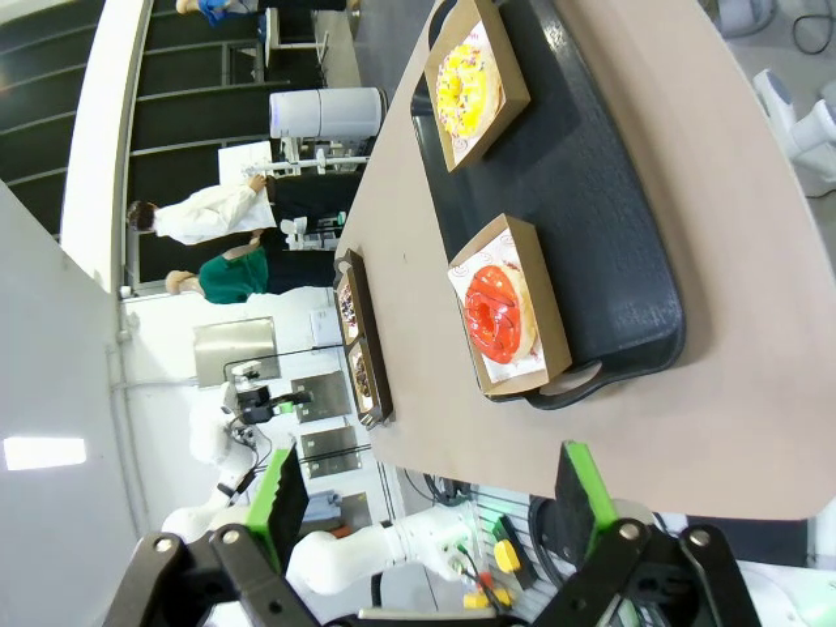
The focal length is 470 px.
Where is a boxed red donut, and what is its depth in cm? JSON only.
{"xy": [498, 274], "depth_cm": 41.2}
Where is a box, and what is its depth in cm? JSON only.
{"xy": [512, 84], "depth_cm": 34.8}
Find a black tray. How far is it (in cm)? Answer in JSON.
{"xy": [558, 173], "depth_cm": 35.6}
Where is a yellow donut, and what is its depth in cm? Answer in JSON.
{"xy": [468, 84], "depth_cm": 39.3}
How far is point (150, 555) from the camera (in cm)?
8.1
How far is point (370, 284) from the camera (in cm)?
98.5
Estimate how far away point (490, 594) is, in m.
0.892
